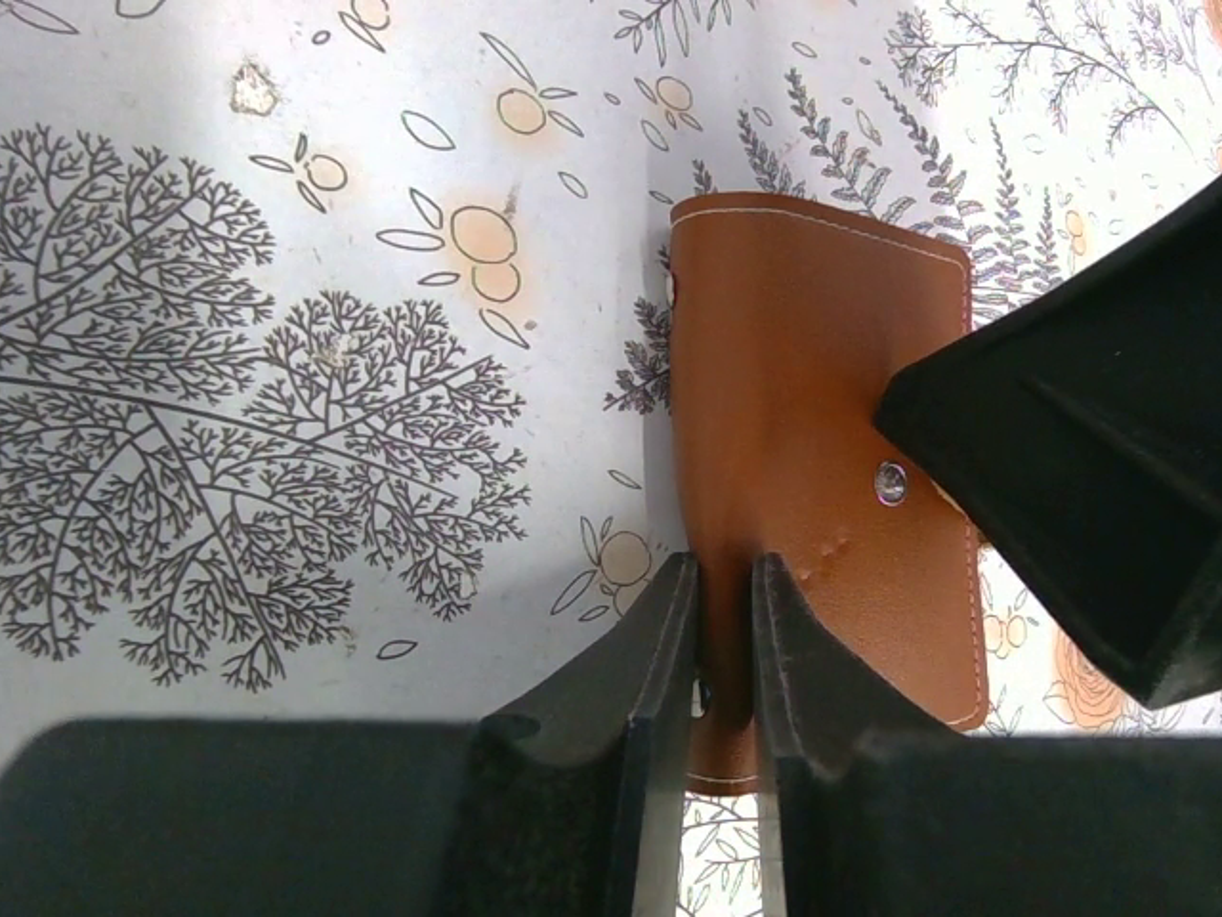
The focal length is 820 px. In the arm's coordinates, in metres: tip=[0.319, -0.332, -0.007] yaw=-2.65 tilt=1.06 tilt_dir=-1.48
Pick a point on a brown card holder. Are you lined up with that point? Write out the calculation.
Brown card holder: at (818, 295)
Where the gripper would land if lowered straight down: (697, 567)
Offset right in the image ≈ 0.015 m
Offset up in the image ≈ 0.051 m
Image right, in the arm's axes = (cos(yaw), sin(yaw)) = (cos(-2.65), sin(-2.65)) = (-0.882, -0.472)
Image up, in the arm's axes = (-sin(yaw), cos(yaw)) = (0.472, -0.882)
Move = offset right × image right + offset up × image up = 0.015 × (-0.882, -0.472) + 0.051 × (0.472, -0.882) = (0.011, -0.052) m
New position = tip + move = (0.319, -0.332) + (0.011, -0.052) = (0.330, -0.384) m
Distance to move = √(0.011² + (-0.052)²) = 0.053 m
Lined up (within 0.02 m)? 0.053 ≥ 0.02, so no
